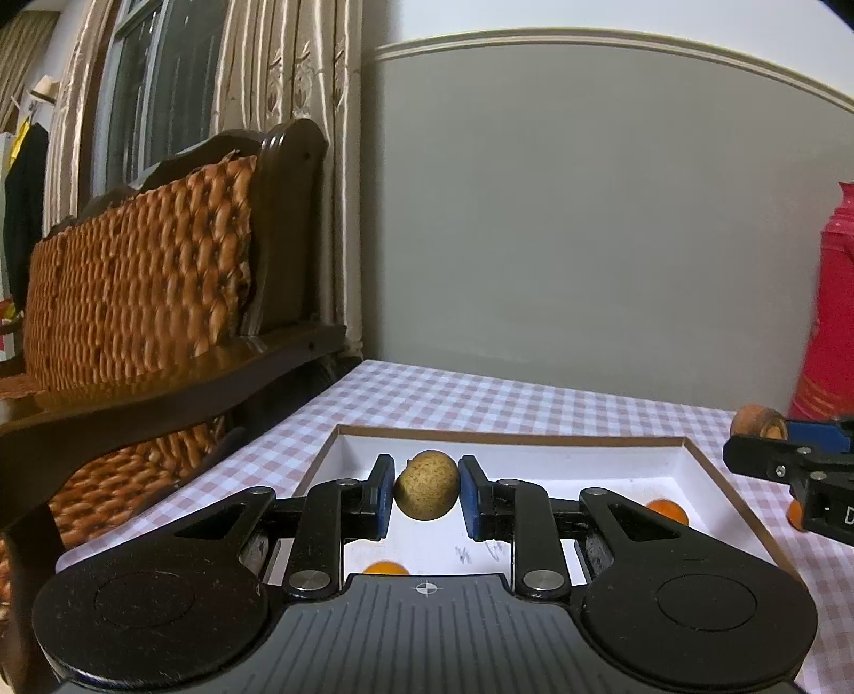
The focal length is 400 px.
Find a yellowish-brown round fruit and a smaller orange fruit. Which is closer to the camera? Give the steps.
Yellowish-brown round fruit: pixel (428, 485), depth ≈ 12.9 cm
Smaller orange fruit: pixel (384, 565), depth ≈ 21.0 cm
Depths: 12.9 < 21.0
Answer: yellowish-brown round fruit
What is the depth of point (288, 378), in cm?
54.7
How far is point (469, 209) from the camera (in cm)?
57.9
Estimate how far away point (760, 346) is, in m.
0.454
